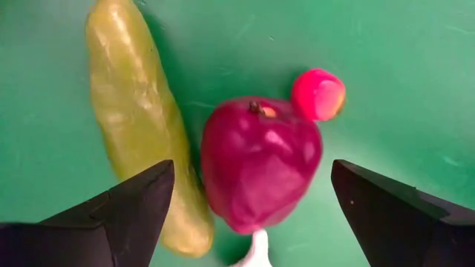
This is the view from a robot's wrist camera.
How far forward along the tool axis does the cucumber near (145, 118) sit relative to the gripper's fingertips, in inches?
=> 1.0 in in the pointing direction.
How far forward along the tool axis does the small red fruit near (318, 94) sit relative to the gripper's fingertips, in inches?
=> 1.9 in in the pointing direction.
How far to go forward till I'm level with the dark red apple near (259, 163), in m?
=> Around 0.007 m forward.
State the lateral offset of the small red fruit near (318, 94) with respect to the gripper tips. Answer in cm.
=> Roughly 3.8 cm right for the small red fruit near (318, 94).
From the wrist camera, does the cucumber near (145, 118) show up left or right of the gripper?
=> Hmm, left.
